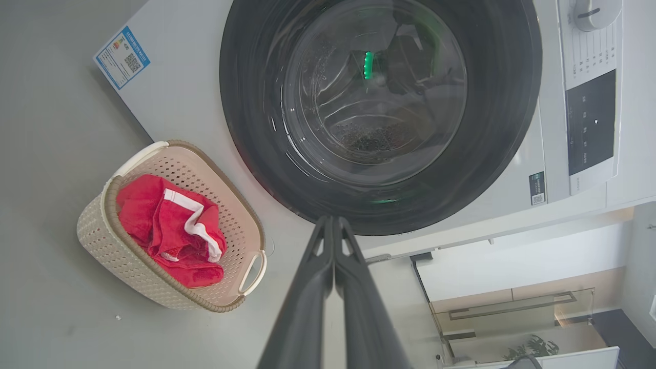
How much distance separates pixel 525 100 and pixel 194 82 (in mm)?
468

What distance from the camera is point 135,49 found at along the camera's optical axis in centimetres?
38.5

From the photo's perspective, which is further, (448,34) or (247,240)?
(247,240)

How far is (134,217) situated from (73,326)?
0.168 metres

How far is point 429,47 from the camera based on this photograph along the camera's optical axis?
1.062 feet

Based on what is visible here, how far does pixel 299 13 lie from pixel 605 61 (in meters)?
0.386

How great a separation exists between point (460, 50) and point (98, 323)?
0.634 meters

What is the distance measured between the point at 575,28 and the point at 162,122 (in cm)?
60.9

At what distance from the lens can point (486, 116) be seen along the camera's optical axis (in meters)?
0.331

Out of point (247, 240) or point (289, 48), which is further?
point (247, 240)

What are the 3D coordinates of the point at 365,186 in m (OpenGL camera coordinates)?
(0.060, -0.013, -0.405)

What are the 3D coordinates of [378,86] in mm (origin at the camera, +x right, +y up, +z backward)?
(74, 133, -364)

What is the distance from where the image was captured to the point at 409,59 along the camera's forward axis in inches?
13.29

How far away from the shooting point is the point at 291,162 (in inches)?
15.75

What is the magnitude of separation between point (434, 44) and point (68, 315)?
0.612 meters

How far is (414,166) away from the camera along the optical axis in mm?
392

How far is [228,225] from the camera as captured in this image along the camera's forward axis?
46.5 centimetres

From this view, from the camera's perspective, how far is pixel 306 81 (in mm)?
364

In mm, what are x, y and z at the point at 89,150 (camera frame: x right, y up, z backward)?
(-376, 45, -387)

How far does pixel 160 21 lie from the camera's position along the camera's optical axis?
0.359 meters
